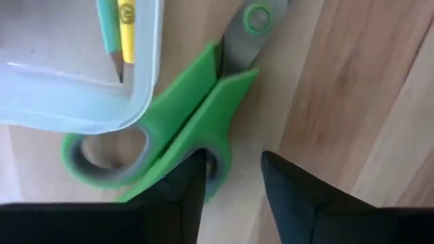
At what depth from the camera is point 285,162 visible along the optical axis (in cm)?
9.0

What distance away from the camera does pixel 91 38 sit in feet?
0.287

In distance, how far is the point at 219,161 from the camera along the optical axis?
0.097 m

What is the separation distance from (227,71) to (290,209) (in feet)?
0.186

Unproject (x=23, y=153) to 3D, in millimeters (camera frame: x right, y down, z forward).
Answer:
(-101, 16, 113)

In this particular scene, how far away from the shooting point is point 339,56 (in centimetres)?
8.9

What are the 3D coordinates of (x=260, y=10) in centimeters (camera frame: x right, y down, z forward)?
(1.6, -4.3, 8.3)

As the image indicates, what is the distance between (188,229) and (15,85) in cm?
8.6

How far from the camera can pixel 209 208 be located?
0.119m

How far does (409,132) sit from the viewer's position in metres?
0.099

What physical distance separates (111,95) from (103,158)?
3.8cm

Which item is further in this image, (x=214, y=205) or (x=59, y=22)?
(x=214, y=205)

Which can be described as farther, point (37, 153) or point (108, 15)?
point (37, 153)

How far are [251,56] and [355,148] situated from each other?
0.218 ft

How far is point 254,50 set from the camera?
86 mm

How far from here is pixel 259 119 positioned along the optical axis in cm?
10.0
